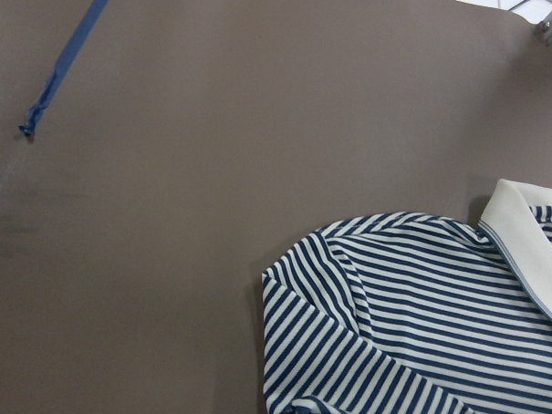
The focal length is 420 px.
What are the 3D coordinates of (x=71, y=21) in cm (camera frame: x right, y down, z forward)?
(-14.5, -13.2, 30.1)

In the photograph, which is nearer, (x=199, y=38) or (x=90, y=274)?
(x=90, y=274)

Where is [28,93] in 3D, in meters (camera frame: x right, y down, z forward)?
(-0.158, -0.073, 0.269)

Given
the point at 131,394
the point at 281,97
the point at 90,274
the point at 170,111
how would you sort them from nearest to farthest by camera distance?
1. the point at 131,394
2. the point at 90,274
3. the point at 170,111
4. the point at 281,97

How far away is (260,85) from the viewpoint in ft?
1.010

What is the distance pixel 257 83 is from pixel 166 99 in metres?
0.067

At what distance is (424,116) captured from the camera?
0.326 m

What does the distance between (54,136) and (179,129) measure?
7.6 cm

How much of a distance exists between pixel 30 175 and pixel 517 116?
0.357 meters

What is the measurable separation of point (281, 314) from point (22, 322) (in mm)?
133

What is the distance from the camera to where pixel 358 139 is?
0.304m

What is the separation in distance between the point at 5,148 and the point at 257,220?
156mm

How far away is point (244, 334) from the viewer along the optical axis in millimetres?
231

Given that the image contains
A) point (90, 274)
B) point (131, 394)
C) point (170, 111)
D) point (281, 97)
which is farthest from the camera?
point (281, 97)

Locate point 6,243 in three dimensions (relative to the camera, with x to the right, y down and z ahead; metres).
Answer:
(-0.146, 0.020, 0.227)

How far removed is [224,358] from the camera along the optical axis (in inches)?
8.80

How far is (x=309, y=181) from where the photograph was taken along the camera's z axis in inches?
11.09

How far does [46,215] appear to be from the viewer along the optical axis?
238mm

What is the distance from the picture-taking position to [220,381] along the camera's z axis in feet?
0.716

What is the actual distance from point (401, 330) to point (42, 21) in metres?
0.315

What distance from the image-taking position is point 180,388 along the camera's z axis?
21.3 cm

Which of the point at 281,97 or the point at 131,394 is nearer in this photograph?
the point at 131,394

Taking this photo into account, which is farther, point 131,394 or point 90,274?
point 90,274
